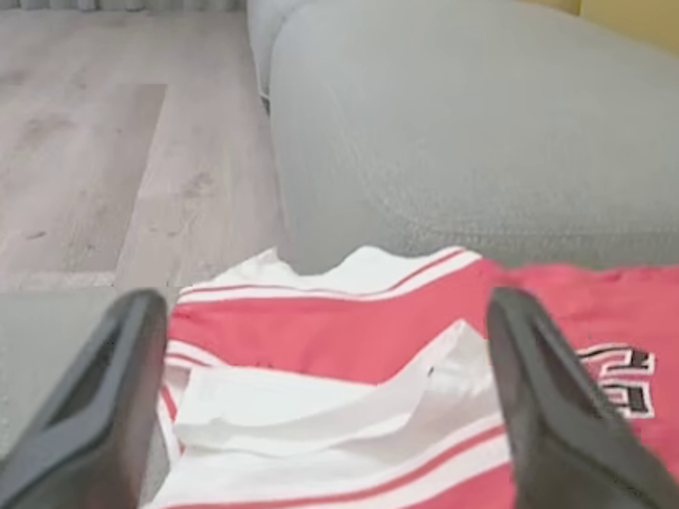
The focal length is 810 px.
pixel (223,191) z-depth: 1.54 metres
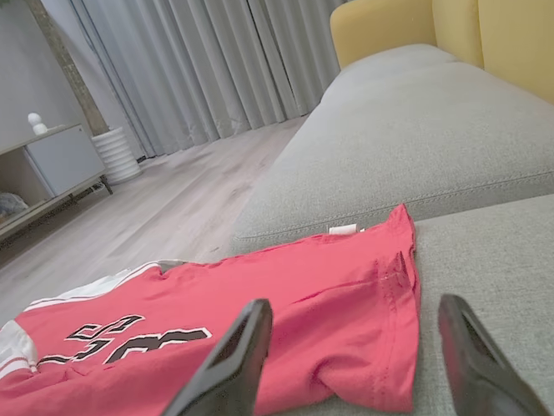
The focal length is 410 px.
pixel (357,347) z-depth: 0.20 metres
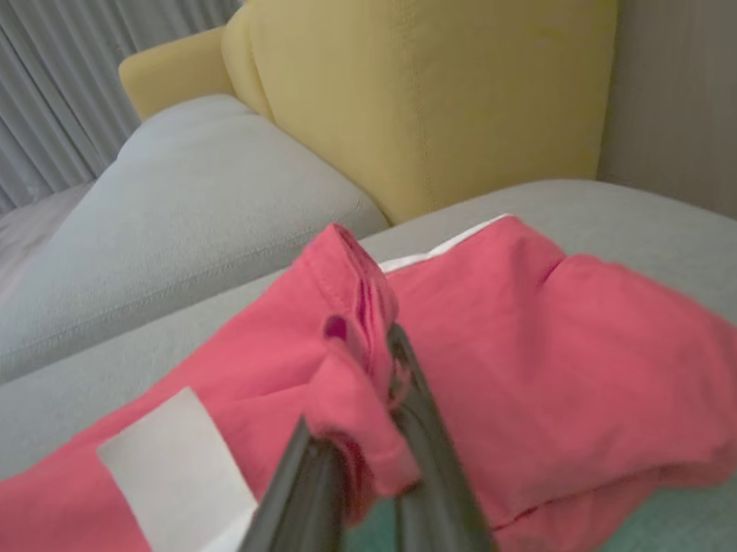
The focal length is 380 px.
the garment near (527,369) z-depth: 0.15 metres
